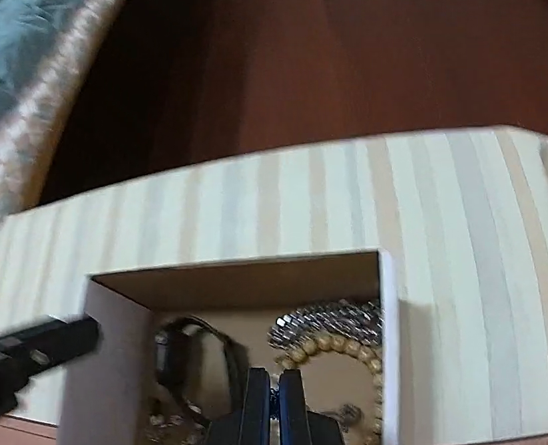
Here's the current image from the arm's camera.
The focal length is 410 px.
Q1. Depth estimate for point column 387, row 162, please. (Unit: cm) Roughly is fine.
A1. 28 centimetres

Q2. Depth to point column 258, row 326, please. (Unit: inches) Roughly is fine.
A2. 10 inches

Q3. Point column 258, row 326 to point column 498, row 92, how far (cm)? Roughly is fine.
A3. 87 centimetres

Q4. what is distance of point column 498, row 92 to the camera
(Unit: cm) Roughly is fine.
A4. 82 centimetres

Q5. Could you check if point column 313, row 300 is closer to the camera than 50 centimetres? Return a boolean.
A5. True

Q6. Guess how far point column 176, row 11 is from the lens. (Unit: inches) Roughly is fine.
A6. 57 inches

